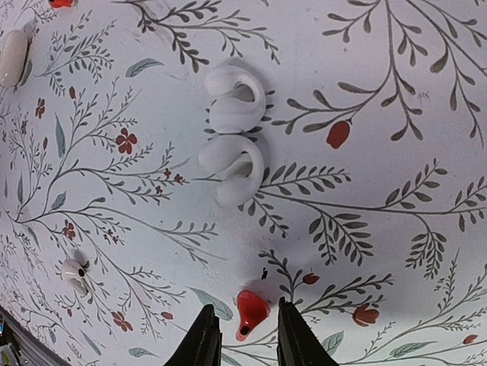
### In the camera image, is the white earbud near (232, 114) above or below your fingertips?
above

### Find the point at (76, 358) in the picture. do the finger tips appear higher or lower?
higher

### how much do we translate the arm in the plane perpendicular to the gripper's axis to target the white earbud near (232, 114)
0.5 centimeters left and 7.0 centimeters up

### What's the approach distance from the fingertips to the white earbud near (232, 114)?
2.8 centimeters

